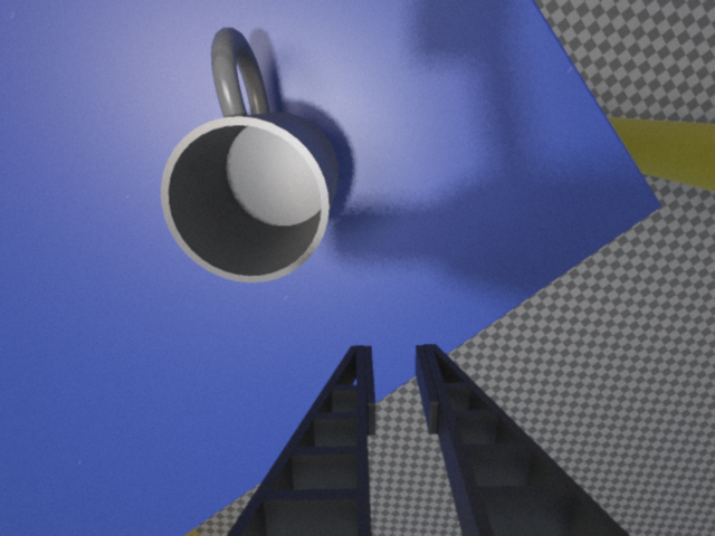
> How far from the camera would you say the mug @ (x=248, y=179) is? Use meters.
0.269 meters
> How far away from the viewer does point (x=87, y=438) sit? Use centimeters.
33.9 centimeters
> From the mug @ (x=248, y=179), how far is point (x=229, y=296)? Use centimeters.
7.9 centimeters
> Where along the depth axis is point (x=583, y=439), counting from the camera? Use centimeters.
132.8 centimeters
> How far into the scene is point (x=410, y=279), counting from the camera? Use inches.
11.6 inches
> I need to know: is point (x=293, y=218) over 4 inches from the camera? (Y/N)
Y
